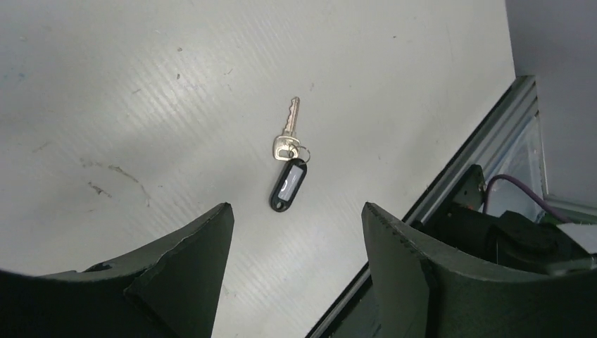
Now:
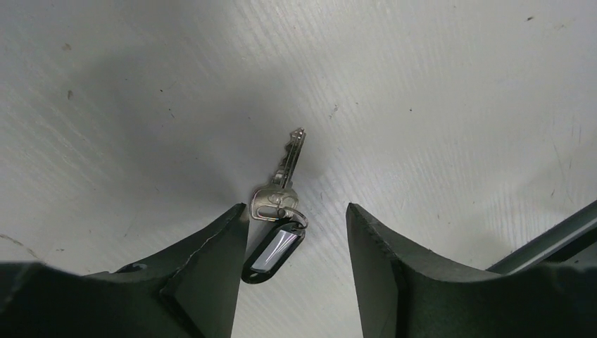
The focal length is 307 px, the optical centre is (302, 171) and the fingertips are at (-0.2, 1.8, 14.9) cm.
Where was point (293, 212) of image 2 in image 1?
[298, 150]
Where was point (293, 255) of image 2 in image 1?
[301, 188]
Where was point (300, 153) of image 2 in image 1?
[298, 112]
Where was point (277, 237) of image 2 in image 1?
[291, 172]
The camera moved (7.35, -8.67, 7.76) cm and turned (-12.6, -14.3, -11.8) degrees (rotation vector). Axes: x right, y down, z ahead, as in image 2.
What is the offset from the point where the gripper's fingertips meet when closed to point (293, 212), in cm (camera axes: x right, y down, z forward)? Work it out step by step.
In image 1: (298, 150)
Lens distortion: small
With the camera's turn undone = (298, 150) rotated by (12.6, 14.3, 11.8) degrees = (389, 86)
Parallax in y = 86 − 212 = -126 px
Pixels from centre = 86 − 171 = -85 px
Depth = (focal length × move down − pixels from centre × move ahead) / parallax = (307 × (-8.67) − (-85) × 7.76) / (-126) = (-2661.69 − (-659.6)) / (-126) = -2002.09 / (-126) = 15.9 cm
Right of the camera = (x − centre x) × depth / focal length = (293 − 302) × 15.9 / 307 = -0.5 cm
Down from the camera = (y − centre y) × depth / focal length = (212 − 171) × 15.9 / 307 = 2.1 cm
Offset = (right, down, depth) − fingertips = (-0.5, 2.1, 15.9) − (-0.2, 1.8, 14.9) = (-0.3, 0.3, 1.0) cm
If I closed now, would that point be between the fingertips? yes
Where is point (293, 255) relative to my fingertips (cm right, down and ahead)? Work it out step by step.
In image 1: (301, 188)
Lens distortion: small
With the camera's turn undone = (301, 188) rotated by (12.6, 14.3, 11.8) degrees = (383, 127)
Parallax in y = 127 − 255 = -128 px
Pixels from centre = 127 − 171 = -44 px
Depth = (focal length × move down − pixels from centre × move ahead) / parallax = (307 × (-8.67) − (-44) × 7.76) / (-128) = (-2661.69 − (-341.44)) / (-128) = -2320.25 / (-128) = 18.1 cm
Right of the camera = (x − centre x) × depth / focal length = (293 − 302) × 18.1 / 307 = -0.5 cm
Down from the camera = (y − centre y) × depth / focal length = (255 − 171) × 18.1 / 307 = 5.0 cm
Offset = (right, down, depth) − fingertips = (-0.5, 5.0, 18.1) − (-0.2, 1.8, 14.9) = (-0.3, 3.2, 3.2) cm
If I closed now, would that point be between the fingertips? no
